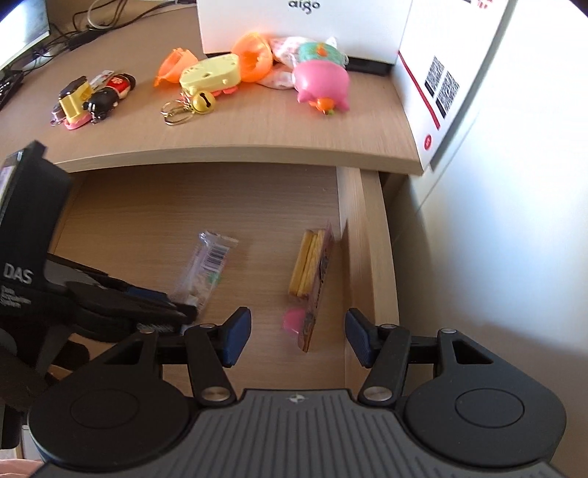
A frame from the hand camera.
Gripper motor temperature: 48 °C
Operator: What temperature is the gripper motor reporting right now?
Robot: 48 °C
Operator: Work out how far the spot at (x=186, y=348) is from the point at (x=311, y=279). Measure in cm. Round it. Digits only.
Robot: 18
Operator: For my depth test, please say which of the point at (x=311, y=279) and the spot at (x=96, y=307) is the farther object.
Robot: point at (x=311, y=279)
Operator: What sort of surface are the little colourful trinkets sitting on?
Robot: They are sitting on a brown wood-look desktop.
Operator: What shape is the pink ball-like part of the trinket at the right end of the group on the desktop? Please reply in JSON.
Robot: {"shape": "round"}
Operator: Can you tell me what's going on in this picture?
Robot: A black robotic gripper is held over a wooden desk with an open compartment containing a couple of packaged items, while small colourful trinkets sit on the desktop above.
